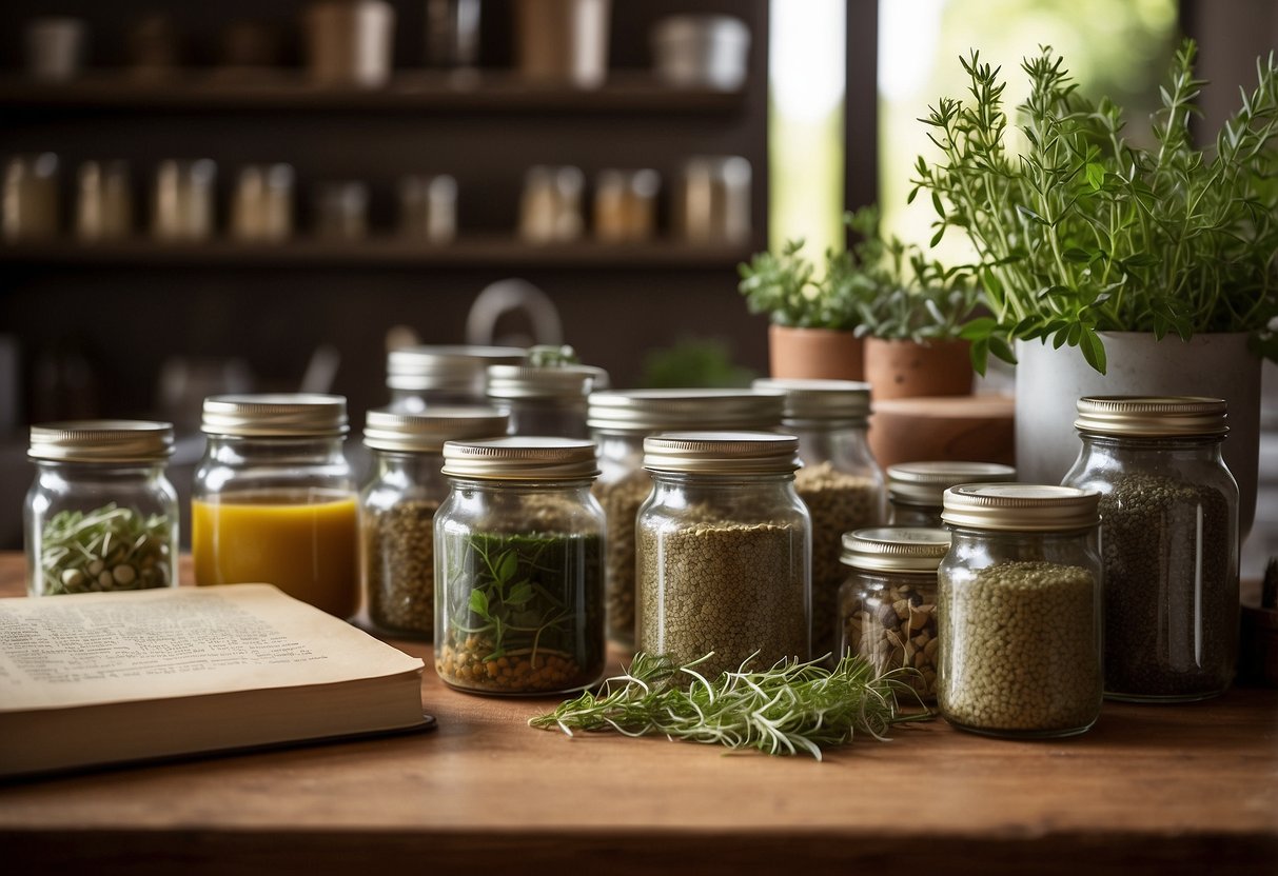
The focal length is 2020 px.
Question: which is bigger between the rosemary sprig at x=743, y=707 and the jar of green seeds at x=1019, y=610
a: the jar of green seeds b: the rosemary sprig
Answer: b

Question: Any idea how wide the jar of orange liquid at x=277, y=499 is?
a: 0.150 m b: 0.099 m
Answer: b

Question: To pick up the jar of green seeds at x=1019, y=610, how wide is it across?
a: 0.078 m b: 0.157 m
Answer: a

Question: What is the longest measurement of the glass jar at x=1162, y=544?
a: 0.019 m b: 0.078 m c: 0.156 m d: 0.039 m
Answer: c

